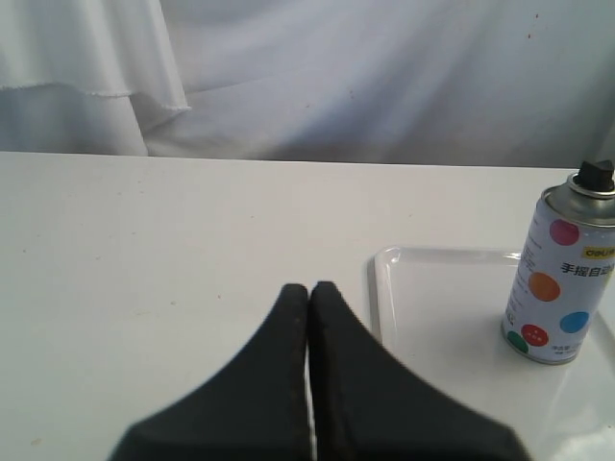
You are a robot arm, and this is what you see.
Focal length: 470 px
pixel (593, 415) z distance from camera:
34.3 centimetres
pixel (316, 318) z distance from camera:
9.7 centimetres
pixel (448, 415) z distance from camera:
6.1 centimetres
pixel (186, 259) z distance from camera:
49.5 centimetres
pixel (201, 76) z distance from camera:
80.8 centimetres
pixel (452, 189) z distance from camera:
62.4 centimetres
